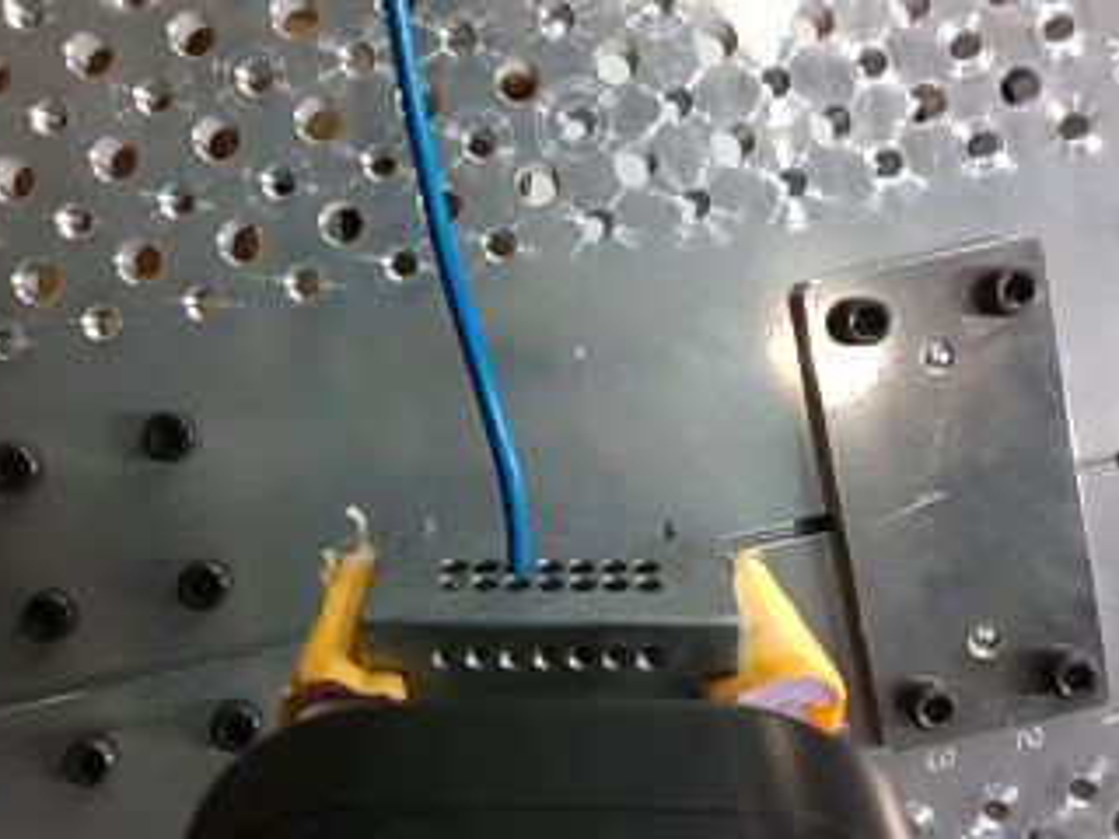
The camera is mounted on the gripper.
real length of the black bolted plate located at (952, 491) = 10.1 cm
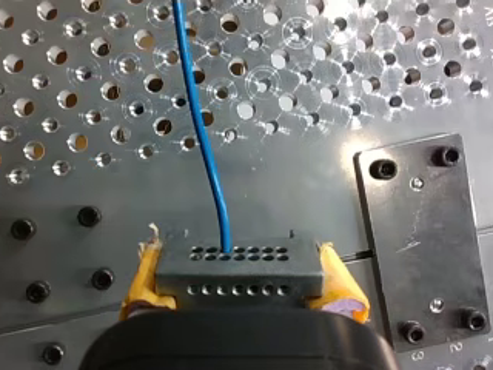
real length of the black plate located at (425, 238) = 10.0 cm
